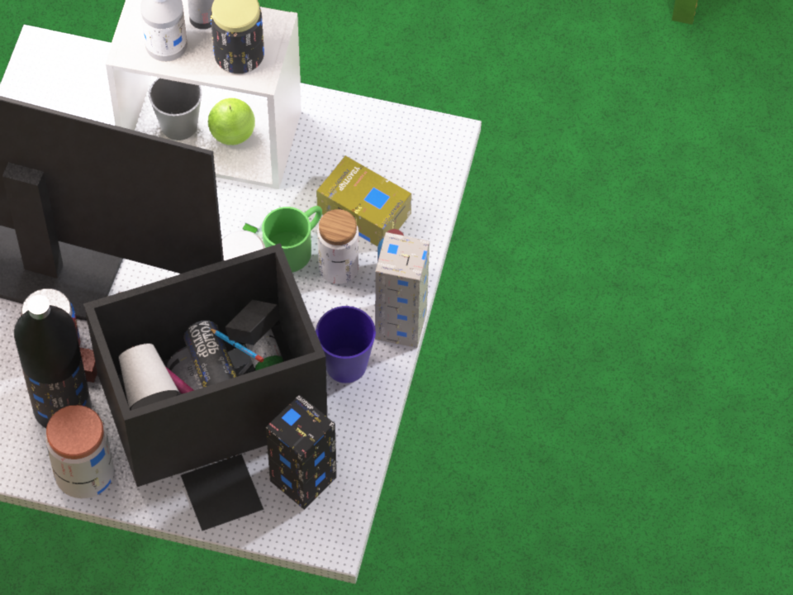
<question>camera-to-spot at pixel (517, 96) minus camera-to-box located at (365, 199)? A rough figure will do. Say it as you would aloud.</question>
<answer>One hundred twenty-two centimetres</answer>
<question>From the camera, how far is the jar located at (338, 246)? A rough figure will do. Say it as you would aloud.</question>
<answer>Three hundred seventy-nine centimetres</answer>
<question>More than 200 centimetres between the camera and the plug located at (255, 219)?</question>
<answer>Yes</answer>
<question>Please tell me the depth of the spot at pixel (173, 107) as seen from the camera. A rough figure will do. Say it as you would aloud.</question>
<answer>Four hundred three centimetres</answer>
